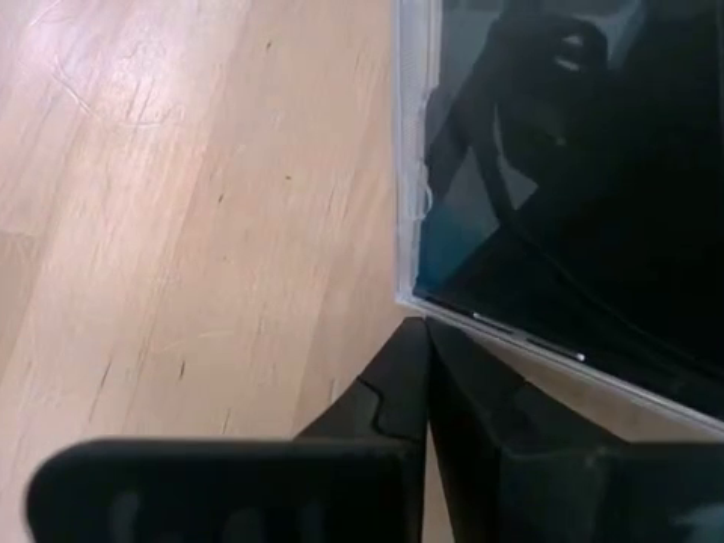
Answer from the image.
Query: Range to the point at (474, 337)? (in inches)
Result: ~4 inches.
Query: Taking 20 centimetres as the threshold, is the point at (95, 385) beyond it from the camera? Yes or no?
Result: No.
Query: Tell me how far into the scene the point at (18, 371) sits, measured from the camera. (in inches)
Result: ~5 inches.
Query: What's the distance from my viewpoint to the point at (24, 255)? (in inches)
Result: ~5 inches.
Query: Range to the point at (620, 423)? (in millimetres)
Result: ~89 millimetres.
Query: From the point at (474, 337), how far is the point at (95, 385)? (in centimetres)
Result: ~9 centimetres.
